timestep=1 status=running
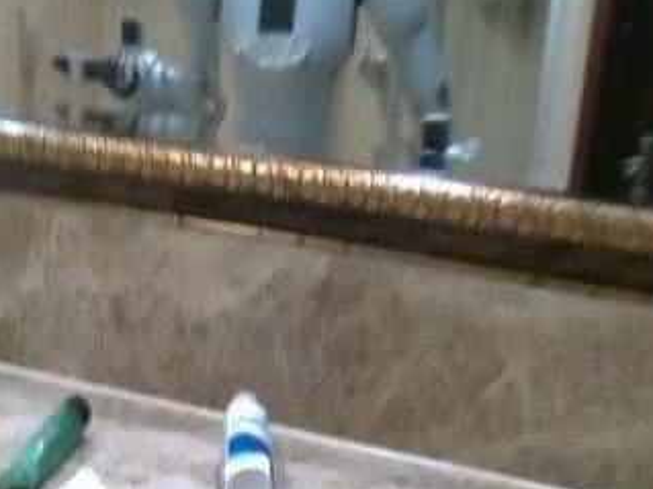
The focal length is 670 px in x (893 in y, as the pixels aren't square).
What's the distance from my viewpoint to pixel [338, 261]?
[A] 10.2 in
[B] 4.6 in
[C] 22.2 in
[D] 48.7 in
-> C
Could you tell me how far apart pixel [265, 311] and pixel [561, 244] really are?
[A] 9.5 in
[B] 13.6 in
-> A
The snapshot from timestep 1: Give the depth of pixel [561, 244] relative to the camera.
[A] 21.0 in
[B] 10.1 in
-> A
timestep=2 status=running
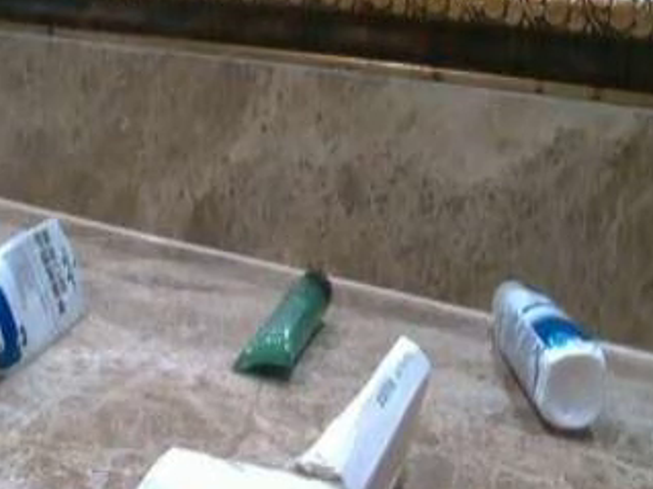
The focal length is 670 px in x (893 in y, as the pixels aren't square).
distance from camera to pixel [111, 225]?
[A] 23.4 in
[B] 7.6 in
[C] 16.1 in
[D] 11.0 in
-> A
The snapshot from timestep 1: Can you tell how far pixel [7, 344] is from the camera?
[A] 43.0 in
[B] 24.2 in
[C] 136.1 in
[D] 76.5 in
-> B
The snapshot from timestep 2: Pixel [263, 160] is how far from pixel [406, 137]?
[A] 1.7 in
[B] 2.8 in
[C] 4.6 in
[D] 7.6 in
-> C
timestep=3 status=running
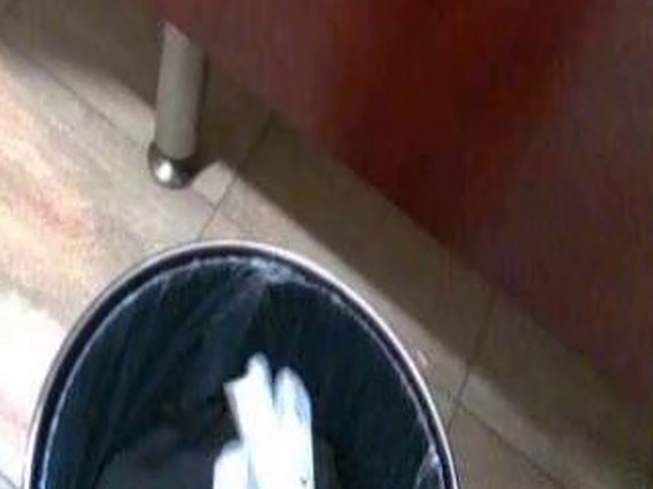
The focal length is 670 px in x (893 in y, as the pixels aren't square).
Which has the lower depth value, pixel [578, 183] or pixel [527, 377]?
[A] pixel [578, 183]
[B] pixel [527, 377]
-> A
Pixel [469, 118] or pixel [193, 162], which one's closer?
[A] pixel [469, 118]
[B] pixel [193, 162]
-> A
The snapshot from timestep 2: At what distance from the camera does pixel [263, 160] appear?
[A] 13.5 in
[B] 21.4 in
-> B
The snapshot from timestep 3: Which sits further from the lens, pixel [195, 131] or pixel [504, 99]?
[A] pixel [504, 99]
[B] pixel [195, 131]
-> B
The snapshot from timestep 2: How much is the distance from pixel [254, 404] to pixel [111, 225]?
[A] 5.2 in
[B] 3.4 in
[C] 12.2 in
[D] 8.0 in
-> C
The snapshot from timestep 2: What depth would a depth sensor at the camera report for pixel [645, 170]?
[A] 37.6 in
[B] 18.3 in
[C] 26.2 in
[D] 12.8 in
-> B
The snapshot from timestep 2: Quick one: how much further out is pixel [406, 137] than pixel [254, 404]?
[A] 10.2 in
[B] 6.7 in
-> B
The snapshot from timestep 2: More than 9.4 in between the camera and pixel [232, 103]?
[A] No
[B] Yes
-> B
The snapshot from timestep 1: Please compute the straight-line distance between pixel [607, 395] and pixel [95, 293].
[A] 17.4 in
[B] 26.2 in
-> A
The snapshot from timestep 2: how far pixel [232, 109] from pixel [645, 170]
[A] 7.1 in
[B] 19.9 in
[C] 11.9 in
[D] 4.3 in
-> C
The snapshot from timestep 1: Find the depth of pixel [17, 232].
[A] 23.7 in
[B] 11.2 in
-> A
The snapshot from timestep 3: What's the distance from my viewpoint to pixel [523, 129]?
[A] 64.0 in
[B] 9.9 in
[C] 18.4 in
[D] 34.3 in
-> C
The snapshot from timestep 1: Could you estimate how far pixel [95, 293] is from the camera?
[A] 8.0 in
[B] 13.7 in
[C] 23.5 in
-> C
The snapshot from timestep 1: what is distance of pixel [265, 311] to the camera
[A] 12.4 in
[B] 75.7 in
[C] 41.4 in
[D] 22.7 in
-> D
